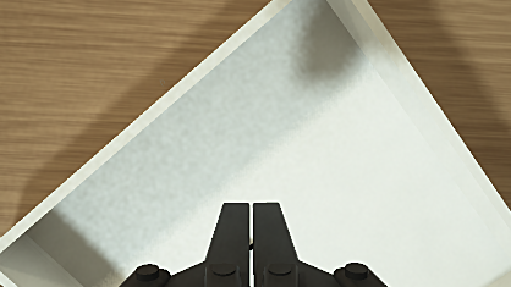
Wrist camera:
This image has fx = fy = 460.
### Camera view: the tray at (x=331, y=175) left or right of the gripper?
right

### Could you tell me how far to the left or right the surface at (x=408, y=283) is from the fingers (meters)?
0.079 meters right

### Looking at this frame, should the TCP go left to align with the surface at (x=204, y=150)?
yes

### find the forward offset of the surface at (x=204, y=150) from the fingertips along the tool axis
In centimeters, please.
6.8 centimeters

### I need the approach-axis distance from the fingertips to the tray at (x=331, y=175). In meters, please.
0.071 meters

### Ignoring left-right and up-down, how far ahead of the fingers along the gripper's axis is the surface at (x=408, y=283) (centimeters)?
7.5 centimeters

